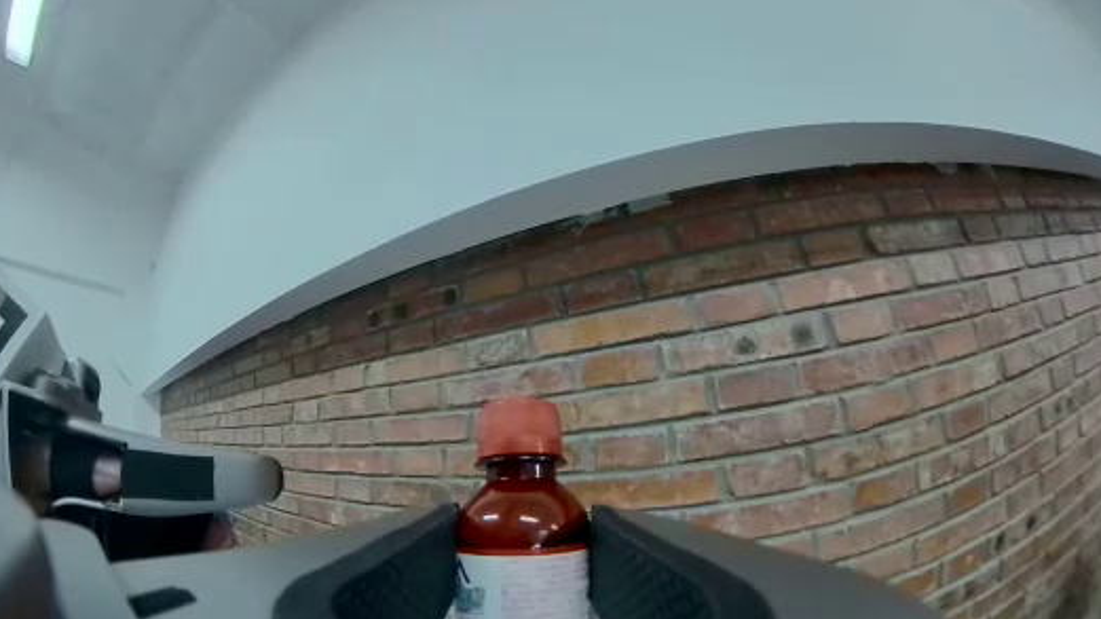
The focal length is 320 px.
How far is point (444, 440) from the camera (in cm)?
52.6
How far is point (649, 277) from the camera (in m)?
0.441
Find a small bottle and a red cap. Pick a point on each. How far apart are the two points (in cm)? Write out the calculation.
Small bottle: at (525, 592), depth: about 8.3 cm
Red cap: at (520, 425), depth: about 10.3 cm
Offset across the image: about 4.8 cm
Depth offset = 10.3 - 8.3 = 2.0 cm
Total distance = sqrt(offset across the image^2 + depth offset^2) = sqrt(4.8^2 + 2.0^2) = 5.2 cm
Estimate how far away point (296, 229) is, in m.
0.575
